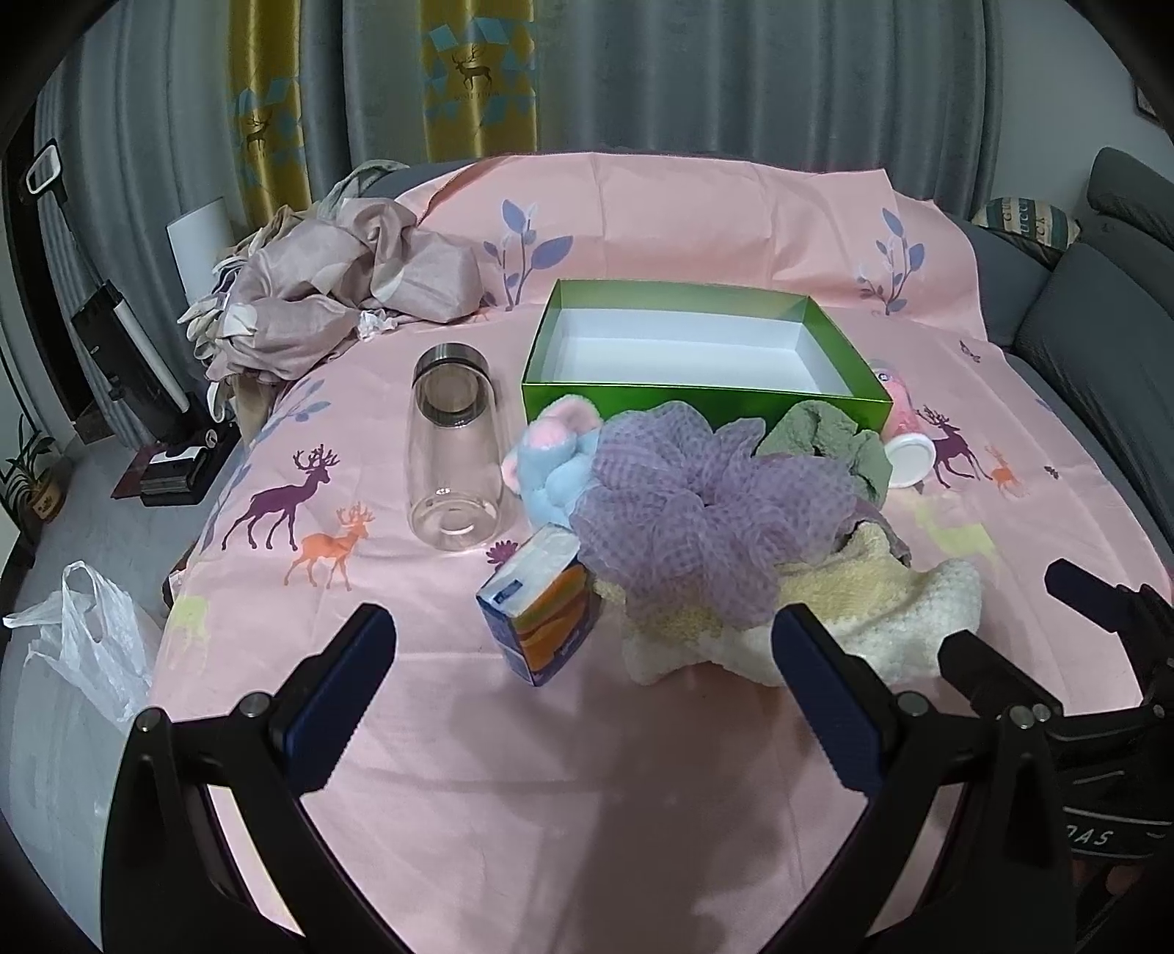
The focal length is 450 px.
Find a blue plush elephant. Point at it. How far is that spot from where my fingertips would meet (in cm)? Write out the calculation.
Where the fingertips would meet: pixel (588, 597), depth: about 13.1 cm
Blue plush elephant: pixel (548, 468), depth: about 24.8 cm
Ahead = object depth - fingertip depth = 24.8 - 13.1 = 11.7 cm
Right of the fingertips: about -2.2 cm
Down from the fingertips: about -4.1 cm
Total distance = sqrt(ahead^2 + right^2 + down^2) = sqrt(11.7^2 + (-2.2)^2 + (-4.1)^2) = 12.6 cm
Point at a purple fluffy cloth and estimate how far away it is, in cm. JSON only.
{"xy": [682, 518], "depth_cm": 16.3}
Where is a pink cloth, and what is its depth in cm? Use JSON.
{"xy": [593, 813], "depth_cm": 16.5}
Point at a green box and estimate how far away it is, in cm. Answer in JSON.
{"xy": [629, 346], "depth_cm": 46.1}
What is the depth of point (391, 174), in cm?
56.0
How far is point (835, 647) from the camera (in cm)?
8.3
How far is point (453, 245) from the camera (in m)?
0.479
